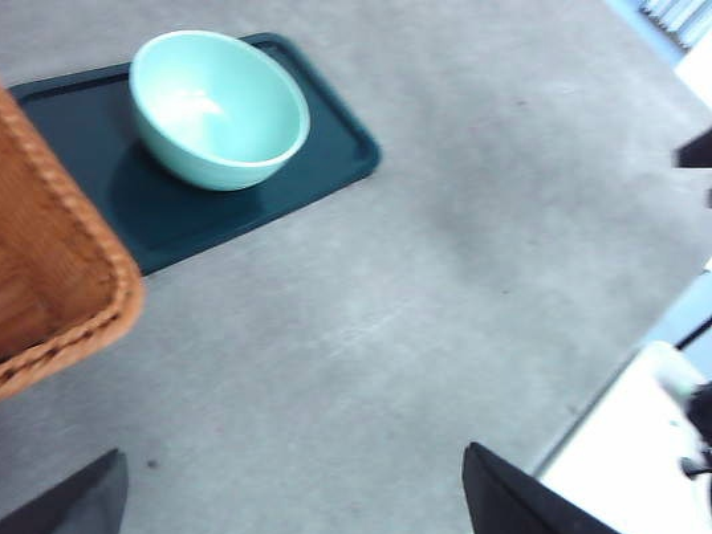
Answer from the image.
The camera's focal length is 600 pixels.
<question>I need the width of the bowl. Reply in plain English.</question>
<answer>4.8 in, roughly.</answer>
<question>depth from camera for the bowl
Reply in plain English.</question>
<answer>The bowl sits about 18.3 in away.</answer>
